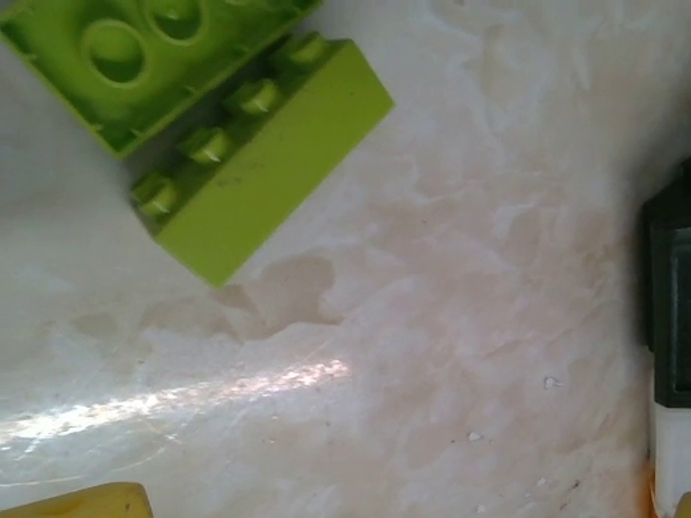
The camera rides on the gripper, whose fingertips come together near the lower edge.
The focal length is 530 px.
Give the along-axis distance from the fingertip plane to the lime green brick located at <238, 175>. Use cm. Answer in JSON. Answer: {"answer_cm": 4.9}
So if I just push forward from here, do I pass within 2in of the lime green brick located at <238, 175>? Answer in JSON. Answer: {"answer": false}
